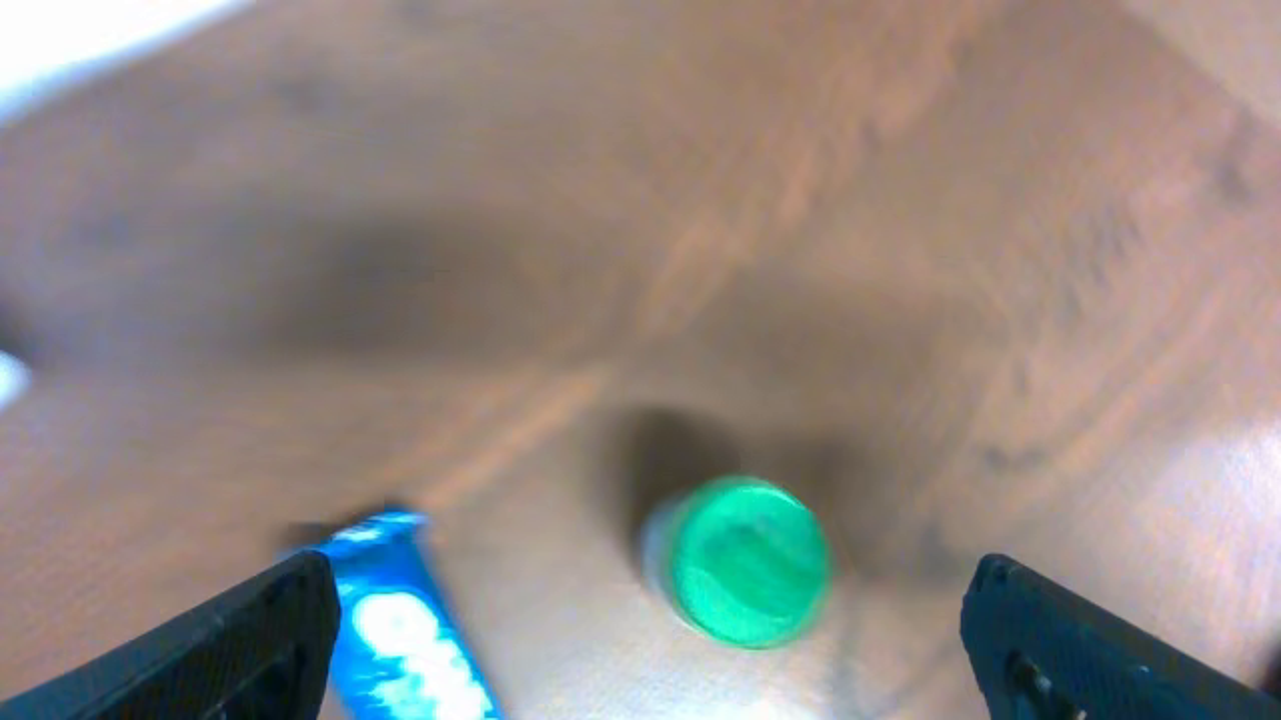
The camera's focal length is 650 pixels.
Prompt: Which direction of camera yaw, right or left, would take the blue Oreo pack farther from the middle of the image?
Response: right

Prompt: Which object has less sideways clearance from the picture's left border, the blue Oreo pack or the ribbed green cap at 749,569?
Response: the blue Oreo pack

